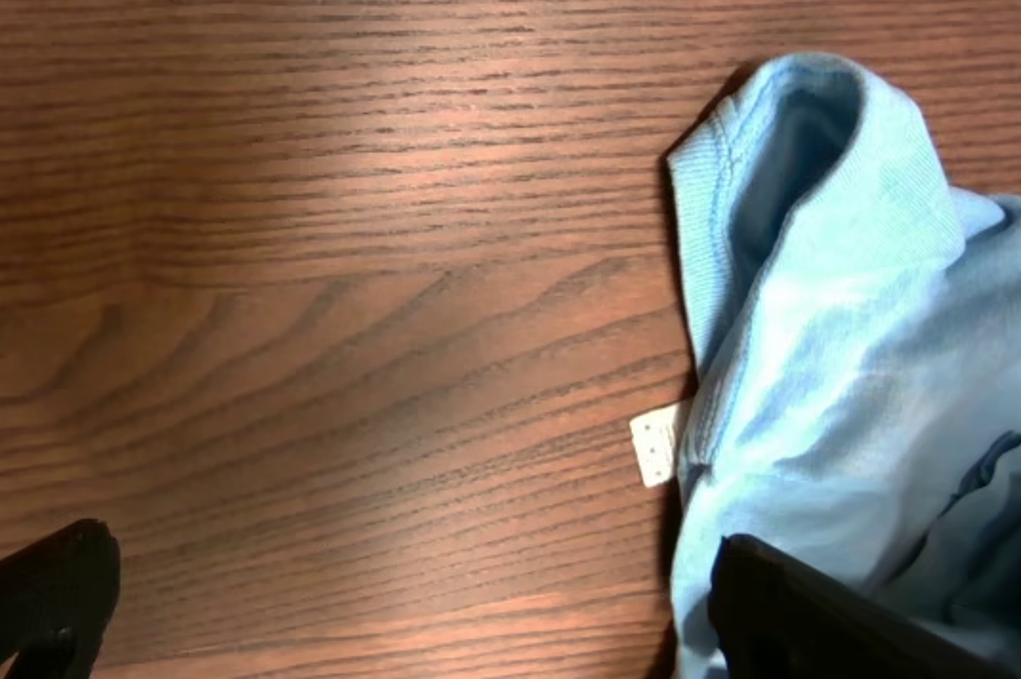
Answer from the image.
(1) If I'm looking through this camera, how far away is the white tag near (657, 428)? Tell me briefly.
Solution: Roughly 21 centimetres from the viewpoint.
